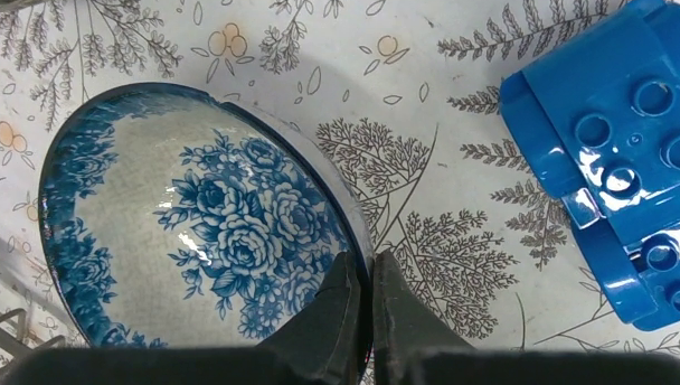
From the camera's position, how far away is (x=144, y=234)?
18.3 cm

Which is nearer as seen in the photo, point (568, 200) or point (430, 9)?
point (568, 200)

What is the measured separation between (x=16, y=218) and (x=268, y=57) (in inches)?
6.99

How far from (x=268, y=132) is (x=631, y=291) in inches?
4.63

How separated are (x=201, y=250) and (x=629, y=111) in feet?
0.494

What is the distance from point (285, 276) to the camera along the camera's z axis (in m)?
0.181

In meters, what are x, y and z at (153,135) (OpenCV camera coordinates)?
(-0.061, -0.019, 0.164)

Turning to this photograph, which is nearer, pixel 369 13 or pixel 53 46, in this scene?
pixel 369 13

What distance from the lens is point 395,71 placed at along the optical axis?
0.587ft

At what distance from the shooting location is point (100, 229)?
0.580ft

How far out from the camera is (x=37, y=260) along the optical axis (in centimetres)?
27.2

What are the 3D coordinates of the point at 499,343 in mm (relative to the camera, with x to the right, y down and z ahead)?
(64, 60, 189)

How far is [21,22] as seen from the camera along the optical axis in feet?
0.776

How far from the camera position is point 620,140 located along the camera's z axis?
0.408 ft

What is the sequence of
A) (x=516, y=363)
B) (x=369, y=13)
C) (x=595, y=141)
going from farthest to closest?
(x=369, y=13) > (x=595, y=141) > (x=516, y=363)

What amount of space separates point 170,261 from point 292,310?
5.0 centimetres

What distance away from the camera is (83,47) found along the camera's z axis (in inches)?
8.93

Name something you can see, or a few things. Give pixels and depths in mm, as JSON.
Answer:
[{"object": "blue-flowered bowl", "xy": [194, 221], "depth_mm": 186}, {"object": "blue block", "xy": [657, 221], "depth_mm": 130}, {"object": "floral table cover", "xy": [430, 64], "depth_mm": 174}]
